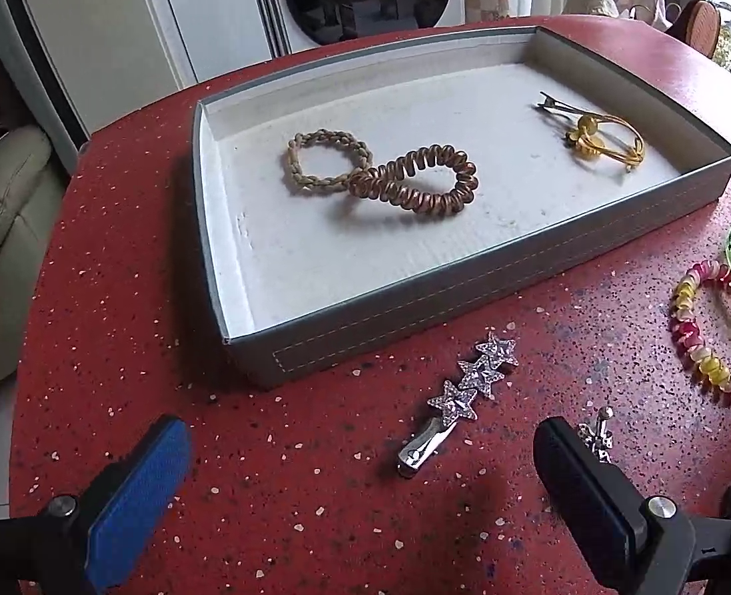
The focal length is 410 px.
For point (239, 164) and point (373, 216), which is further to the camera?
point (239, 164)

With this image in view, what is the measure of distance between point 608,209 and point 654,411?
8.1cm

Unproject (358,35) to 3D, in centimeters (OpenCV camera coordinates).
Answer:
(-2.0, -78.0, 104.5)

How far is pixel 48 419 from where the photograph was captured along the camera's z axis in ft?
0.51

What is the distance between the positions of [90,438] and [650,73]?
1.716ft

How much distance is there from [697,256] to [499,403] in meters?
0.14

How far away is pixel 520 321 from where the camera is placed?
0.16 metres

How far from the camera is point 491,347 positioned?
0.14m

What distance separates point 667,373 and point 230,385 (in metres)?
0.18

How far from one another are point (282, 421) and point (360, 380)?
33 millimetres

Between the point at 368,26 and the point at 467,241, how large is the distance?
115.5 centimetres

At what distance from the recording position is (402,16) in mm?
1029

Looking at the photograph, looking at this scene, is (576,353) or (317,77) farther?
(317,77)

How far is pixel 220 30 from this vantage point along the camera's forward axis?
0.94 m

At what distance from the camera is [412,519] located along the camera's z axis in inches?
4.65

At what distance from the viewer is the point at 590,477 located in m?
0.08

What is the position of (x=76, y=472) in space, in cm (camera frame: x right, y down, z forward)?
(-13.0, 7.8, 13.9)

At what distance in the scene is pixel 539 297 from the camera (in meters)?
0.16

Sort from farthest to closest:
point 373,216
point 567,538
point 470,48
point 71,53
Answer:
1. point 71,53
2. point 470,48
3. point 373,216
4. point 567,538

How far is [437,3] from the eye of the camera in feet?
3.34

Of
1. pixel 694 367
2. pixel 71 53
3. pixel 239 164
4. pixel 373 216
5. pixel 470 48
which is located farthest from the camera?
pixel 71 53

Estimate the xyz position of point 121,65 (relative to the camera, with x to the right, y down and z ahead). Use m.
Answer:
(-0.524, -0.503, 0.668)

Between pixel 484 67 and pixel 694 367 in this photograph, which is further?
pixel 484 67
